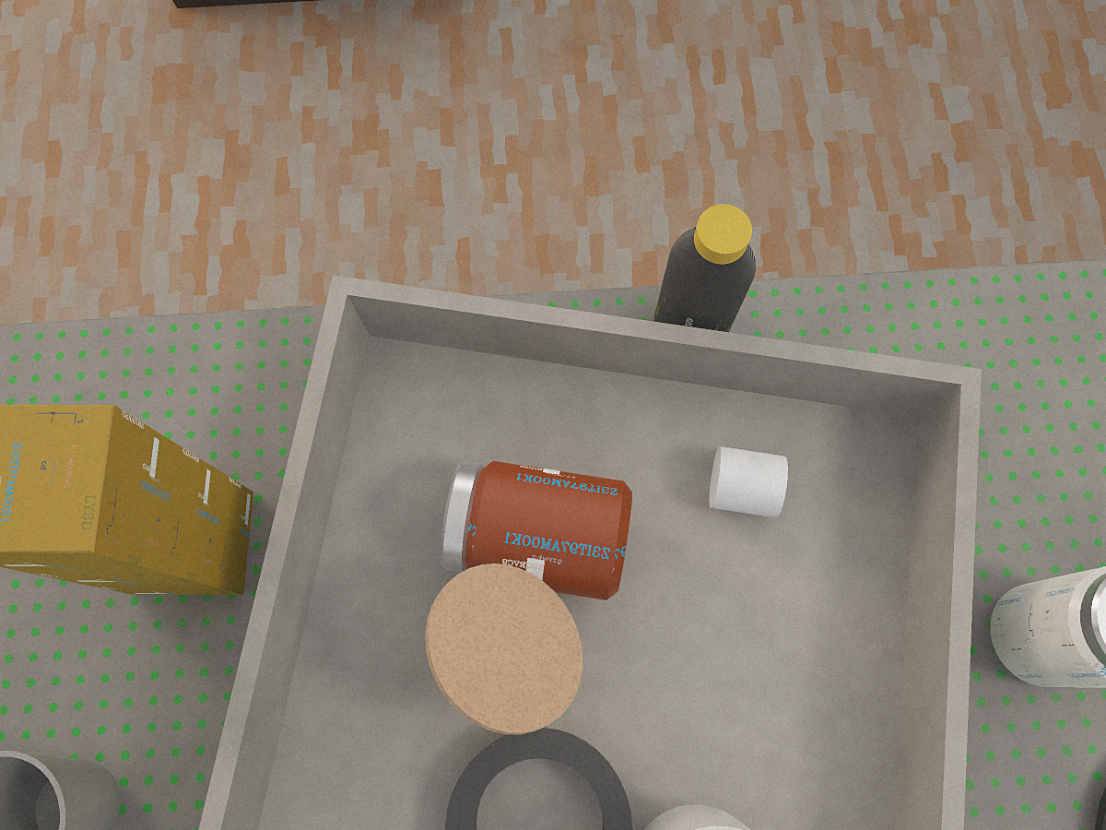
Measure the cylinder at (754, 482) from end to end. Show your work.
Actual size: about 4.6 cm
Opposite edges: (712, 476), (785, 487)
Size in pixels = sqrt((785 - 712)^2 + (487 - 476)^2) = 74 px
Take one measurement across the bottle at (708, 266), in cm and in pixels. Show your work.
Actual size: about 5.0 cm
Opposite edges: (669, 257), (753, 278)
Size in pixels = sqrt((753 - 669)^2 + (278 - 257)^2) = 87 px
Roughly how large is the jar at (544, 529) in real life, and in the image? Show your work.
Actual size: about 10.6 cm
Opposite edges: (444, 513), (625, 542)
Size in pixels = sqrt((625 - 444)^2 + (542 - 513)^2) = 183 px
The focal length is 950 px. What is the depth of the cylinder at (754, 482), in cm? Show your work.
Distance = focal length * actual size / size in pixels = 950 * 4.6 / 74 = 59.1 cm
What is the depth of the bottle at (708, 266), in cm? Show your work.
Distance = focal length * actual size / size in pixels = 950 * 5.0 / 87 = 54.6 cm
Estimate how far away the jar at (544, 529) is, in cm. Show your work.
Distance = focal length * actual size / size in pixels = 950 * 10.6 / 183 = 55.0 cm
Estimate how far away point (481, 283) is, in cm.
166.2
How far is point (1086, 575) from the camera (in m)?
0.510
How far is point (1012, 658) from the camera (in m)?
0.572
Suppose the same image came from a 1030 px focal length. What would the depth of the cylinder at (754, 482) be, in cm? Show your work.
Distance = focal length * actual size / size in pixels = 1030 * 4.6 / 74 = 64.0 cm
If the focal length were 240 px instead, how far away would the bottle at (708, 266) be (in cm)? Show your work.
Distance = focal length * actual size / size in pixels = 240 * 5.0 / 87 = 13.8 cm
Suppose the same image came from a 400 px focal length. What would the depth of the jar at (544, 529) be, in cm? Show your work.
Distance = focal length * actual size / size in pixels = 400 * 10.6 / 183 = 23.2 cm
